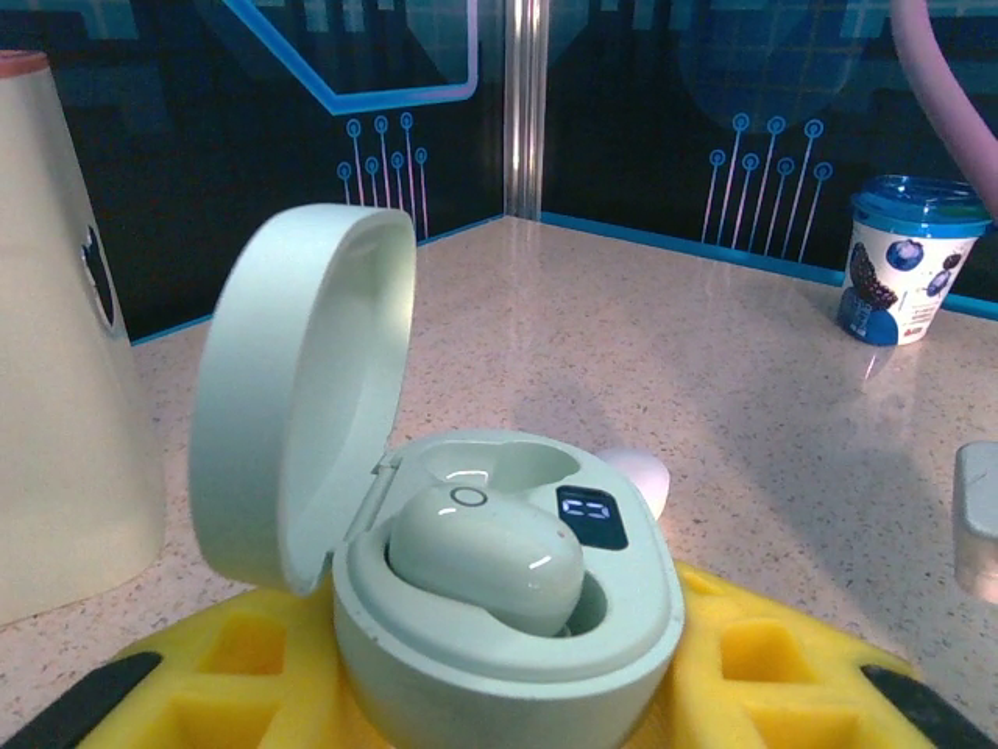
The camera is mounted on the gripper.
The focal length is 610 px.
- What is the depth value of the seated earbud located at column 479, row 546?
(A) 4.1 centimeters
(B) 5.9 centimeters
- (B)
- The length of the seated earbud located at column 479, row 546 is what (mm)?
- 20 millimeters
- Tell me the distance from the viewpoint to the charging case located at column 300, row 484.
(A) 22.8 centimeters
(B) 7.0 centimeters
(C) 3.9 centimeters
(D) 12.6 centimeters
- (B)
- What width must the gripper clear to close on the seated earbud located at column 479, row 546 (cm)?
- 1.2 centimeters
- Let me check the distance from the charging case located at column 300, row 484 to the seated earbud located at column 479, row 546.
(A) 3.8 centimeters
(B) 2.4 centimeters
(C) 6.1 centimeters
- (B)
